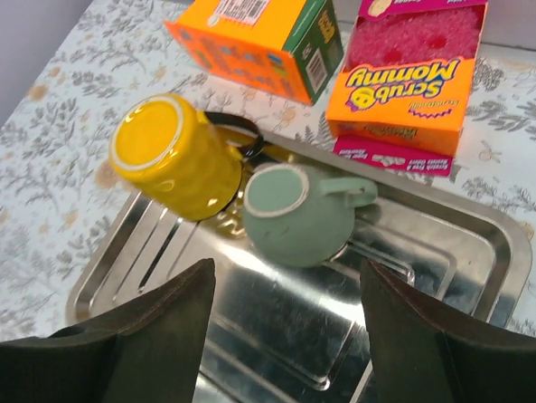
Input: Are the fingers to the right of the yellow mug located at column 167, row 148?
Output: yep
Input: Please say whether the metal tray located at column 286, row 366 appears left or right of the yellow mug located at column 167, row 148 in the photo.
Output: right
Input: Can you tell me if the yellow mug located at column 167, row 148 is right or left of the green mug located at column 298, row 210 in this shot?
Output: left
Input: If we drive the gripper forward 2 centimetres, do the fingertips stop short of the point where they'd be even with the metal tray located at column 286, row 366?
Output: nope
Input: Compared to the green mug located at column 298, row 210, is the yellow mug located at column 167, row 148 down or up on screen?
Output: up
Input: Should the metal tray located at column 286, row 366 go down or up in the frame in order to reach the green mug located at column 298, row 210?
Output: up
